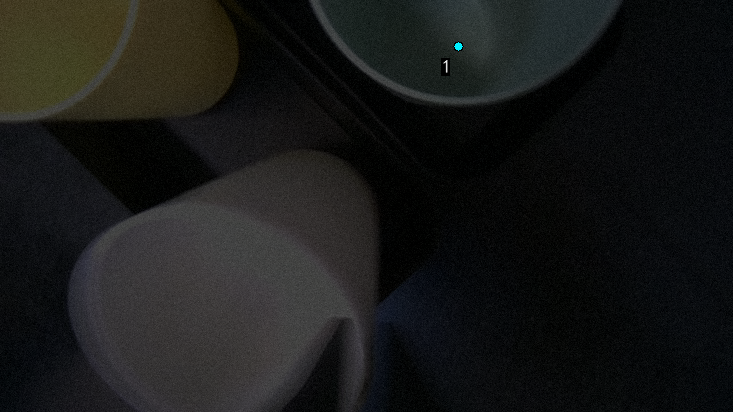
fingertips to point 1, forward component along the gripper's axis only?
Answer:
4.2 in.
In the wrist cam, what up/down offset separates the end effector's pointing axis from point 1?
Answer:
Up 2.4 in.
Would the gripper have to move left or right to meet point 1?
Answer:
Right.
